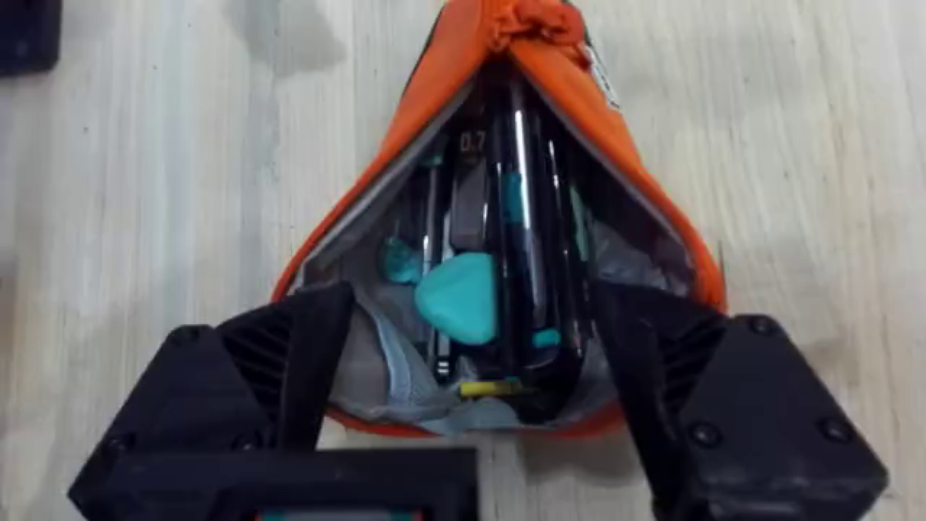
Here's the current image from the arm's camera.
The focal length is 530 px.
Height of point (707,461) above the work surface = 176 millimetres.
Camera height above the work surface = 265 millimetres.
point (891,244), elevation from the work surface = 0 millimetres.
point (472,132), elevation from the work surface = 34 millimetres.
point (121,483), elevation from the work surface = 192 millimetres.
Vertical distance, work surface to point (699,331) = 147 millimetres.
